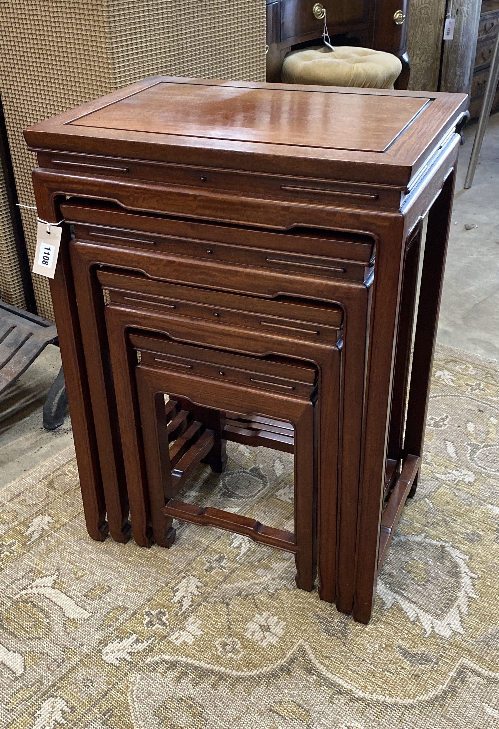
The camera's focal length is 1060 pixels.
Give me the range from the camera to the nesting table set. Round it. Reply in plain English.
Answer:
Approximately 5 ft.
The white paper tag at 46,249 is how far from the nesting table set at 250,302? Round it. Reply in plain English.
Answer:
Best guess: 1 ft.
Estimate how far from the lens the wooden side table at 280,197 is. Round it. Reply in plain English.
Answer:
4 ft.
How far is the yellow tufted cushion at 341,68 from where the picture was taken? Round it. Reply in plain English.
Answer:
Estimated at 10 ft.
For this image, determine the depth of the white paper tag at 46,249. Round it. Reply in plain English.
Answer:
It's 5 ft away.
